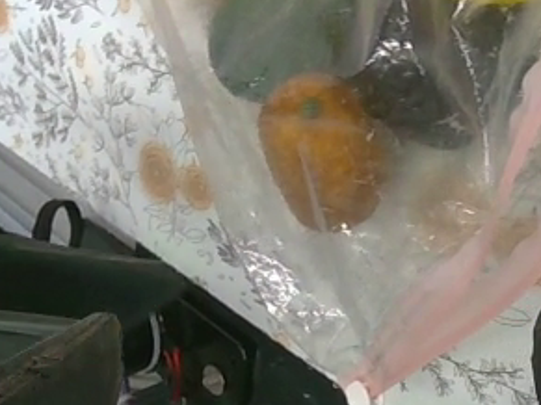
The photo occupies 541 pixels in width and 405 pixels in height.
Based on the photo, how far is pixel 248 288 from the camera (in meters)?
0.417

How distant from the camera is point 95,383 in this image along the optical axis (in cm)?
13.4

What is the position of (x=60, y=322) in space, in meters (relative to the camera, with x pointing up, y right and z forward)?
(-0.035, -0.060, 0.215)

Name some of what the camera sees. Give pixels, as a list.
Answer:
- small white slider [357,394]

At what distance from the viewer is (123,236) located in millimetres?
511

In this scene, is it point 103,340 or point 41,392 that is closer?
point 41,392

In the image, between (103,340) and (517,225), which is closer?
(103,340)

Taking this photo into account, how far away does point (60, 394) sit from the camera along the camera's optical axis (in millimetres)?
117

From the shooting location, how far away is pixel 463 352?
0.312 m

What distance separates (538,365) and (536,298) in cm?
14.8

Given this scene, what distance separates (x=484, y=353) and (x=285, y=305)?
0.117m

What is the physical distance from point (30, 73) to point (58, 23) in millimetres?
62

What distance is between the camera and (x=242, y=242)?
40.3cm

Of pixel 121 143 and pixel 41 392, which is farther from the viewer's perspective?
pixel 121 143

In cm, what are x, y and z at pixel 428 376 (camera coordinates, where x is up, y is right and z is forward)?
(-8.0, 7.3, 32.9)

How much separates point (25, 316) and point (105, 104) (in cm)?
29.7

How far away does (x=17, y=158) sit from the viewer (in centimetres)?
61.3

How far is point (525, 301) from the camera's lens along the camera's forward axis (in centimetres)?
28.5
